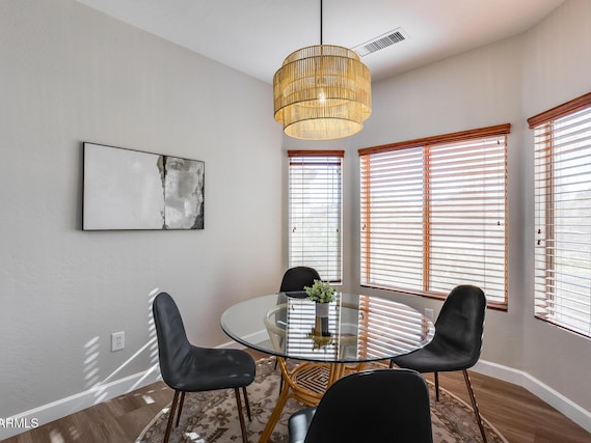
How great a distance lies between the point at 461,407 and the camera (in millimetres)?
2316

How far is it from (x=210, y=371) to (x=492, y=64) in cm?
319

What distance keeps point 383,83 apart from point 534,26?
51.7 inches

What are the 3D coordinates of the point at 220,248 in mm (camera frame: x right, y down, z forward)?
(-709, 257, 3170)

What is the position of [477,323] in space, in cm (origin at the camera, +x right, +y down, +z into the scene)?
(117, 65, 213)

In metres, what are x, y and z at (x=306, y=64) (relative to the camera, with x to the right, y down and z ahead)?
(0.06, -0.85, 1.80)

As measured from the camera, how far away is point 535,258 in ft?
8.37

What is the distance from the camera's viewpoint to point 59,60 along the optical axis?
220 cm

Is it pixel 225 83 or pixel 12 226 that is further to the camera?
pixel 225 83

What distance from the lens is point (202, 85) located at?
301cm

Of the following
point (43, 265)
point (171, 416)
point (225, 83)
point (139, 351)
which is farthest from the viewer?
point (225, 83)

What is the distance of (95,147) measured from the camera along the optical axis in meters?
2.33

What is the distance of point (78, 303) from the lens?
7.52 feet

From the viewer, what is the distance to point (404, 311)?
2371 mm

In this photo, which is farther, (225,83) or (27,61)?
(225,83)

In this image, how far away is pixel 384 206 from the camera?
11.4 ft

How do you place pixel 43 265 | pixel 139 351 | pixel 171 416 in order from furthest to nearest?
pixel 139 351, pixel 43 265, pixel 171 416

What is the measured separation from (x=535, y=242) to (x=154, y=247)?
2985 mm

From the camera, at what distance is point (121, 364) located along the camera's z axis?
99.5 inches

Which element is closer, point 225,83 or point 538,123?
point 538,123

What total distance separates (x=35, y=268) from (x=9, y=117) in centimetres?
93

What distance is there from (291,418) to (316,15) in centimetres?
252

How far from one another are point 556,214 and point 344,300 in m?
1.66
